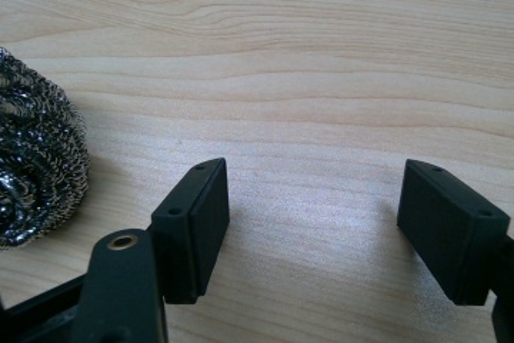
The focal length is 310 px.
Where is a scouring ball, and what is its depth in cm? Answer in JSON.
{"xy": [26, 143], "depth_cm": 8.3}
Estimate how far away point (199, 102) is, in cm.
13.6
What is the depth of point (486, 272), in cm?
6.8
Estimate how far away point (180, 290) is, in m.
0.07
